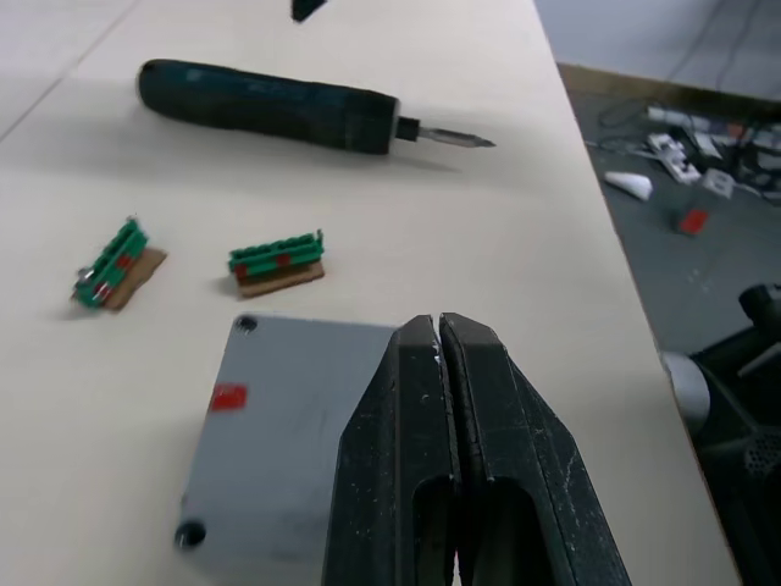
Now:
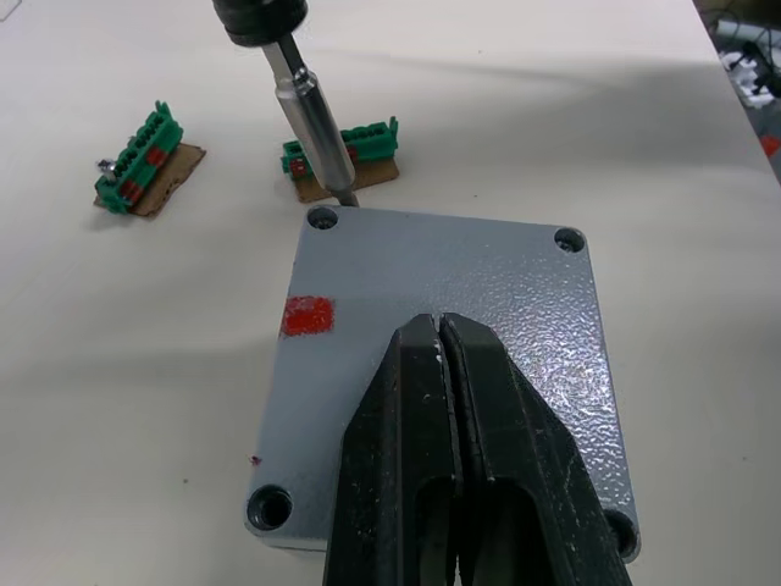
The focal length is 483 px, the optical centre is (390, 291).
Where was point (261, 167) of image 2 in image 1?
[212, 267]
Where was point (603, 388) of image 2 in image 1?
hidden
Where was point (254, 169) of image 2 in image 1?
[206, 269]
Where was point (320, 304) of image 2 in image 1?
[233, 396]
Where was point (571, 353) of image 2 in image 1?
hidden
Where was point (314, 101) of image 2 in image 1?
moved
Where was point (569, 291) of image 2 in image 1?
hidden
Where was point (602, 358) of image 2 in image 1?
hidden
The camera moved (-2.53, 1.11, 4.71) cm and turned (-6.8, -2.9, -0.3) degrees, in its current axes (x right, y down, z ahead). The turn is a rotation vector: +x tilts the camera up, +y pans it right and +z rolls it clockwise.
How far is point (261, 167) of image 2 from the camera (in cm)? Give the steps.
Same point in image 1: (212, 267)
Lens distortion: small
With the camera's turn undone = (212, 267) rotated by (6.8, 2.9, 0.3) degrees = (237, 209)
Parallax in y = 209 − 167 = 42 px
Pixels from centre = 209 − 291 = -82 px
Depth = (focal length × move down − pixels from centre × move ahead) ÷ parallax = (483 × 1.11 − (-82) × 4.71) ÷ 42 = (536.13 − (-386.22)) ÷ 42 = 922.35 ÷ 42 = 22.0 cm
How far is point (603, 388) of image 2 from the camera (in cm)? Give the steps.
Same point in image 1: hidden, so can't triangulate
Depth ≈ 9.8 cm
